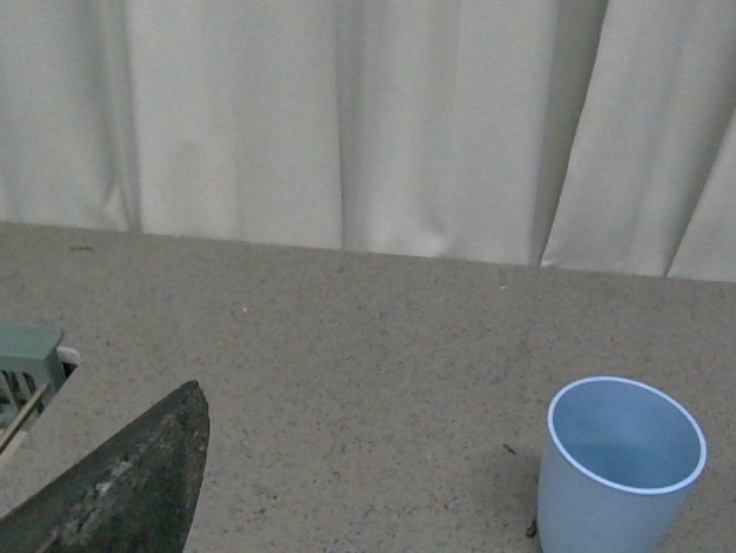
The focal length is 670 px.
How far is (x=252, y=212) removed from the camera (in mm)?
666

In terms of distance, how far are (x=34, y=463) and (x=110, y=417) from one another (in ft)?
0.177

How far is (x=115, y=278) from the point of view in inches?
24.13

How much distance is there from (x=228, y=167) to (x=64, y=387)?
0.250 m

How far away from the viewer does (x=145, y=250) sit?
653 millimetres

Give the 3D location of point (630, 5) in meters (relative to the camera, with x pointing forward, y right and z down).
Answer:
(0.505, 0.205, -0.212)

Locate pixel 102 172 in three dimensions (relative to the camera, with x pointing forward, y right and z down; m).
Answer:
(0.681, -0.263, -0.103)

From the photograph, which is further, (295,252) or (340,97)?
(295,252)

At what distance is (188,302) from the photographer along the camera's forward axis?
58.5 centimetres

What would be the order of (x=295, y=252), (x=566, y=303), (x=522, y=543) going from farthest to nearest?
1. (x=295, y=252)
2. (x=566, y=303)
3. (x=522, y=543)

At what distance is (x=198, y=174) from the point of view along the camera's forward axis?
651 millimetres

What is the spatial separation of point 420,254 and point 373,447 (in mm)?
264

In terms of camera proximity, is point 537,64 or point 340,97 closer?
point 537,64

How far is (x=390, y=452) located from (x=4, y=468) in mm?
249

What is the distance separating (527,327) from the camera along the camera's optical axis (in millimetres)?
562

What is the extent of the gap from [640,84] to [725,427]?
0.283m

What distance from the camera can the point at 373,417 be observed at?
1.555 feet

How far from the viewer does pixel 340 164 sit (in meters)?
0.631

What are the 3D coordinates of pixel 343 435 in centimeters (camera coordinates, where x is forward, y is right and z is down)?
(45.9, -1.6, 10.9)

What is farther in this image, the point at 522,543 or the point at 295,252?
the point at 295,252

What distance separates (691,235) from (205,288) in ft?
1.483

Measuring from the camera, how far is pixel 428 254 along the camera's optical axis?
26.32 inches

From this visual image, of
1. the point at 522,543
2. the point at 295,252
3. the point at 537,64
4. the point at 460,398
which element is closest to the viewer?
the point at 522,543
